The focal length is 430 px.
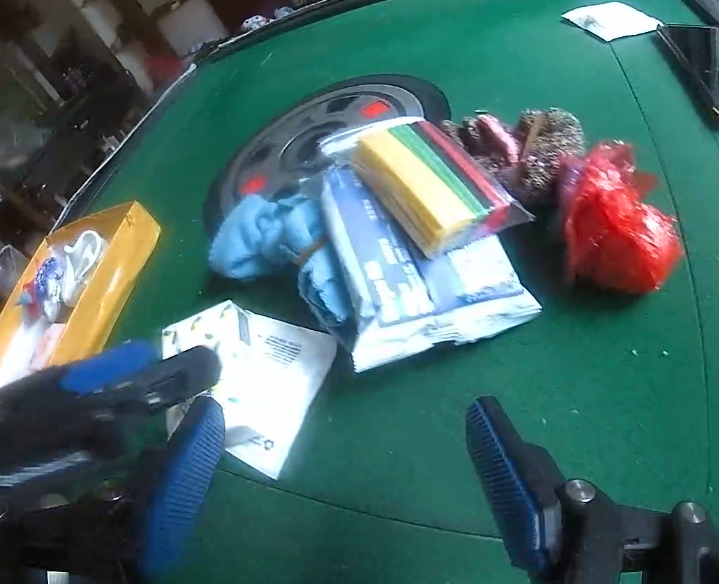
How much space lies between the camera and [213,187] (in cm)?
39.0

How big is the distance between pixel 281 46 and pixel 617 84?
0.517m

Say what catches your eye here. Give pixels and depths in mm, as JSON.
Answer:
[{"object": "white-blue pack", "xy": [421, 284], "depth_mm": 177}, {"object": "blue towel", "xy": [261, 235], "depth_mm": 250}, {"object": "small card", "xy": [610, 19], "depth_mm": 307}, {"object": "yellow box", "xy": [107, 284], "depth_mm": 315}]

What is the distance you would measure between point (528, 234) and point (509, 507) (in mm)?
166

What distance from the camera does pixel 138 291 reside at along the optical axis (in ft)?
1.115

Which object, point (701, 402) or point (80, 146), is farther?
point (80, 146)

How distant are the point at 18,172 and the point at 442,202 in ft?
6.569

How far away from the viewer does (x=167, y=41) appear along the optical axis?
2.449m

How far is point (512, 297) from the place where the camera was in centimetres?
17.9

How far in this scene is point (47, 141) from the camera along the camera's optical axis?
1.450 m

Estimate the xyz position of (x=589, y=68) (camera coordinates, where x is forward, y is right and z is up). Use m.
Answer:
(0.278, 0.188, 0.180)

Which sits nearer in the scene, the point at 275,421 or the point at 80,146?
the point at 275,421

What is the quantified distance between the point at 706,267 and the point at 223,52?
32.31 inches

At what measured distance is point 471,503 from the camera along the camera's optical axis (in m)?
0.155

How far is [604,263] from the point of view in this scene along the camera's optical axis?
6.32 inches

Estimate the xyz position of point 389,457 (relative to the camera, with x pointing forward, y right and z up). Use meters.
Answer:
(0.181, 0.014, -0.073)

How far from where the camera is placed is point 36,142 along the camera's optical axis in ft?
4.807

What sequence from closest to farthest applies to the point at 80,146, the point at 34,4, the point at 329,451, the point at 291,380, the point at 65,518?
the point at 65,518
the point at 329,451
the point at 291,380
the point at 80,146
the point at 34,4
